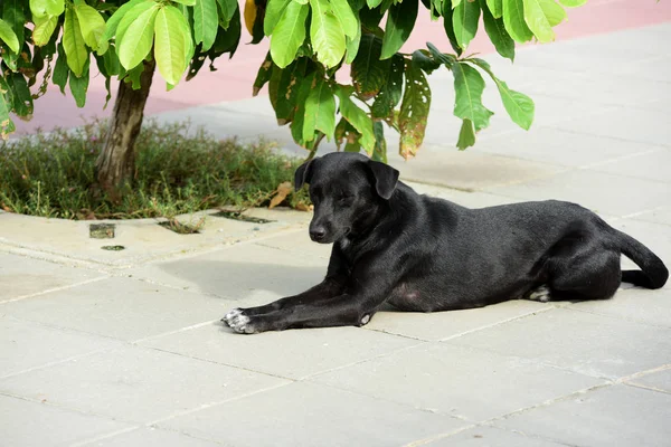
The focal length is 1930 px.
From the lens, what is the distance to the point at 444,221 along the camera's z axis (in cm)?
1058

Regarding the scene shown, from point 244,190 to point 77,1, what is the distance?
429 cm

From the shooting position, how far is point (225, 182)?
13899 millimetres

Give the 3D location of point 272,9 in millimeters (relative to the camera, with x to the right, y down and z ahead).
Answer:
(-308, -1045, 9402)

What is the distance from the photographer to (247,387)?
860 centimetres

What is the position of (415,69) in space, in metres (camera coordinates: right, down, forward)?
(0.51, -0.99, 12.37)

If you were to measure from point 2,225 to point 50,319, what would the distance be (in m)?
2.73

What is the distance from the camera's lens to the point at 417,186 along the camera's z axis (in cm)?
1501

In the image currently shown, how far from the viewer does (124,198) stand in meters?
13.7

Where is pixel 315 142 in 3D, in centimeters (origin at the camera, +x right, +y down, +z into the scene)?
(-14, -57, 1348)

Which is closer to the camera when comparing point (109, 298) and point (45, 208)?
point (109, 298)

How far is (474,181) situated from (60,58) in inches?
199

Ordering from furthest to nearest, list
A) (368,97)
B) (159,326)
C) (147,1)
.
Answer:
(368,97) → (159,326) → (147,1)

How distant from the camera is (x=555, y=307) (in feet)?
35.3

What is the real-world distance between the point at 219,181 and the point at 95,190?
91 cm

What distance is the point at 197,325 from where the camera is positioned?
10.0m

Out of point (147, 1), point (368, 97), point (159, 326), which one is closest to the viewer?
point (147, 1)

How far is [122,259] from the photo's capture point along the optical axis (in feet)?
38.6

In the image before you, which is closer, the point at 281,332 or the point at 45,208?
the point at 281,332

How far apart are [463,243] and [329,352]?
55.4 inches

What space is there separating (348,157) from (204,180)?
4.39 metres

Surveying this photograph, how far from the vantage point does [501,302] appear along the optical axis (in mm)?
10822
